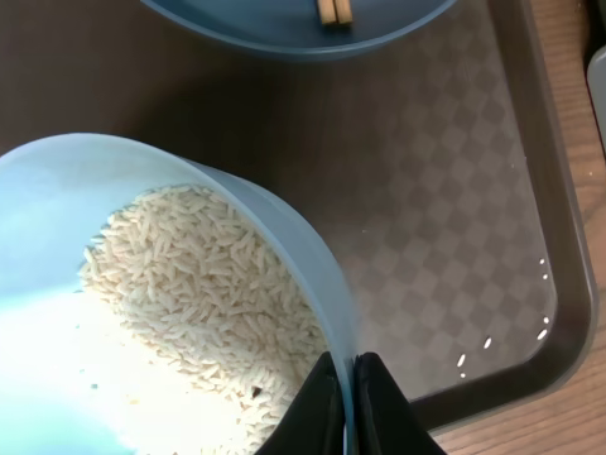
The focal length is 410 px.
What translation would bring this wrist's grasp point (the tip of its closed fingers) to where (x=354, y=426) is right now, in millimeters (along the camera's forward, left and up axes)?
(-17, -1, -5)

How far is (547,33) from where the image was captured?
219 millimetres

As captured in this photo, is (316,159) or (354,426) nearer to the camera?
(354,426)

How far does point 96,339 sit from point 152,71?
133mm

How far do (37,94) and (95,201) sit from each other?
4.67 inches

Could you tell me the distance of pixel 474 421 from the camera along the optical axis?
201 mm

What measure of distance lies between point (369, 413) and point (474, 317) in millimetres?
169

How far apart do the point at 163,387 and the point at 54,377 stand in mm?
32

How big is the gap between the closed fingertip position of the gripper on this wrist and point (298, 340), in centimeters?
2.1

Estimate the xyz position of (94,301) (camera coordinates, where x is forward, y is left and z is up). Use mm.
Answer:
(131, 63, -22)

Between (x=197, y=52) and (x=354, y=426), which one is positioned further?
(x=197, y=52)

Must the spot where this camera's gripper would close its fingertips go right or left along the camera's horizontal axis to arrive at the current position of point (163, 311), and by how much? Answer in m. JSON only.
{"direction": "left", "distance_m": 0.050}

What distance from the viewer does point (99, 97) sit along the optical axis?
0.20 m

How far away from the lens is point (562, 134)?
220 millimetres

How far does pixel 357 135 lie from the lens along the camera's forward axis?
21.1 centimetres

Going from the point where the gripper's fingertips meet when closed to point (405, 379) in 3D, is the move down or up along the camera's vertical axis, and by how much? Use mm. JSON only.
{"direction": "down", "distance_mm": 46}

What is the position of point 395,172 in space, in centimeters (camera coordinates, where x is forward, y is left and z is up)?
(21.1, -4.9, 2.9)

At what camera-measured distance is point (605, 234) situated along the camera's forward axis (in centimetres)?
22.1

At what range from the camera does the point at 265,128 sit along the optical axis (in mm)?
208

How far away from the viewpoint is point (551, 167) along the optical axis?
0.21 meters

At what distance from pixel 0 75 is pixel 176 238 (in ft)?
0.48

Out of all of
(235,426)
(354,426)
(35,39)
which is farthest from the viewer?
(35,39)

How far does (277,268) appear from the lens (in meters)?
0.12

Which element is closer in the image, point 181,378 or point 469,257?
point 181,378

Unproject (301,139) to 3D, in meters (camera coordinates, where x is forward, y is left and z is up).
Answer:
(0.209, 0.000, 0.044)

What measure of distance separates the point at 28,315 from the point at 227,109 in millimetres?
125

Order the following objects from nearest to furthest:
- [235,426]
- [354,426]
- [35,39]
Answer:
[354,426], [235,426], [35,39]
